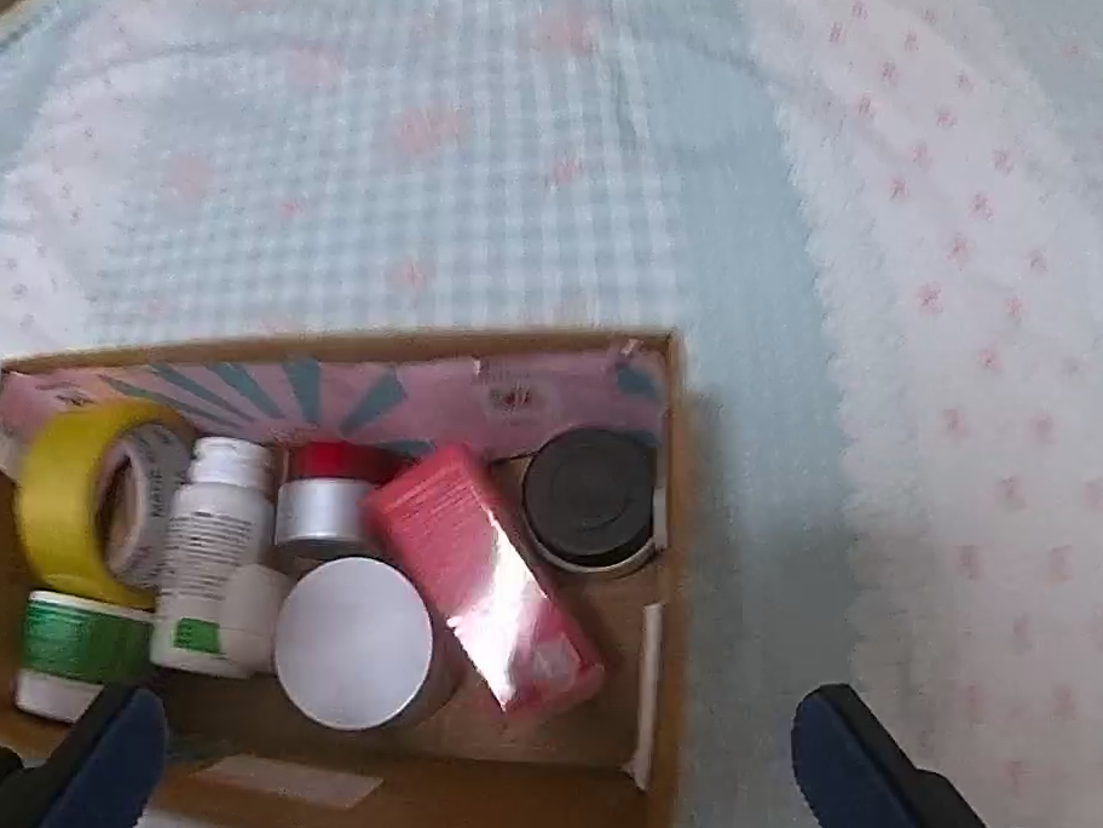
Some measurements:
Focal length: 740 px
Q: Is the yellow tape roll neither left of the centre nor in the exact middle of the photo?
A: no
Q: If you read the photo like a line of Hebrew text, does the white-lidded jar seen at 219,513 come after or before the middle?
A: after
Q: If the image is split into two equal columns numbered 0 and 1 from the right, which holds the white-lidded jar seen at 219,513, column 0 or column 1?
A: column 1
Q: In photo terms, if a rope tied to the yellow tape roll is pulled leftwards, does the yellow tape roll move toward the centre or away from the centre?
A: away from the centre
